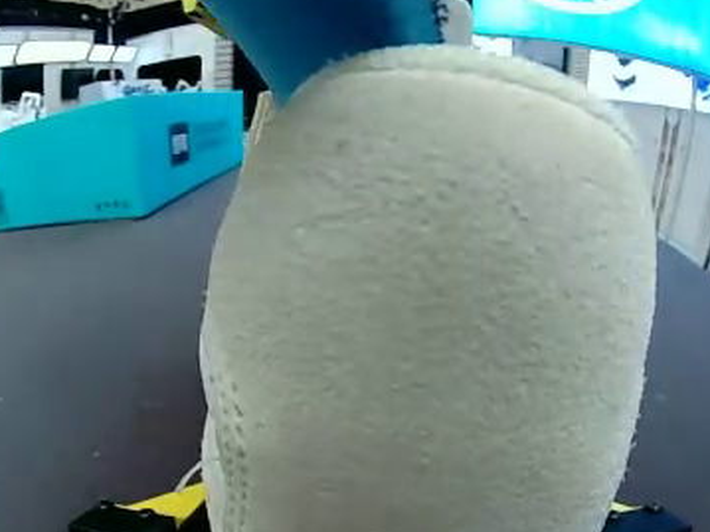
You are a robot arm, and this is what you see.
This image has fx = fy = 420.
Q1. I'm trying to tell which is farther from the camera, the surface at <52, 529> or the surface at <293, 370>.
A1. the surface at <52, 529>

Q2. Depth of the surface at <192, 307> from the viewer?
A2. 0.243 m

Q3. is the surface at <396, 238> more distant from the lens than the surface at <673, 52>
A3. no

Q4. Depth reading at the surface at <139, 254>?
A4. 0.327 m

